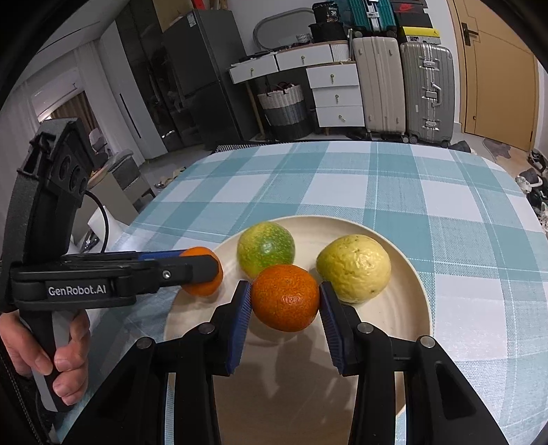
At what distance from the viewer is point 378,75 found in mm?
1152

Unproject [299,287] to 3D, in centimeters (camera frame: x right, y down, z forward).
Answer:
(1.3, 3.4, 10.8)

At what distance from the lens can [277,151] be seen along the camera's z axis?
1.285ft

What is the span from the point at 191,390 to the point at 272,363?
0.105 meters

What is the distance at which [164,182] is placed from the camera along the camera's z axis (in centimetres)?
179.3

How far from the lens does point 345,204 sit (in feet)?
0.778

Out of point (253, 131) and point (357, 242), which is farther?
point (253, 131)

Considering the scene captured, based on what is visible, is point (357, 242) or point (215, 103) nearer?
point (357, 242)

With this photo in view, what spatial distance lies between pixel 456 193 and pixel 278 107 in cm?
167.8

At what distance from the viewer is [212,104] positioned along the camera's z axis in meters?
1.760

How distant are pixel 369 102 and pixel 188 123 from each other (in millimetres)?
1903

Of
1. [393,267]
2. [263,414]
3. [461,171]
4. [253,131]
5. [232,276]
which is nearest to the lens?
[263,414]

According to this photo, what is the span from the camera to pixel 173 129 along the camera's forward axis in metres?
2.317

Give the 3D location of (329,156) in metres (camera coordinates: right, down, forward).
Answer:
(0.089, -0.107, 0.328)

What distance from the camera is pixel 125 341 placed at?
170 millimetres

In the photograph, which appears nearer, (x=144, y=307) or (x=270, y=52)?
(x=144, y=307)

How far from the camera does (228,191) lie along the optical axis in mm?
330

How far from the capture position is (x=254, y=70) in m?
1.427

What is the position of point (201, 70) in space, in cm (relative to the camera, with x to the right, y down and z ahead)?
(-67.5, -139.6, 151.0)

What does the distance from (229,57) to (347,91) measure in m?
1.106

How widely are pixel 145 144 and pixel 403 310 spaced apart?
3.491 metres

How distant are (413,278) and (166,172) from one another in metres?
2.531

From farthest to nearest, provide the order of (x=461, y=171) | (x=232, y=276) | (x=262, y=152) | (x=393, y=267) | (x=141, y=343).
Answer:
(x=262, y=152) > (x=461, y=171) > (x=232, y=276) > (x=393, y=267) > (x=141, y=343)
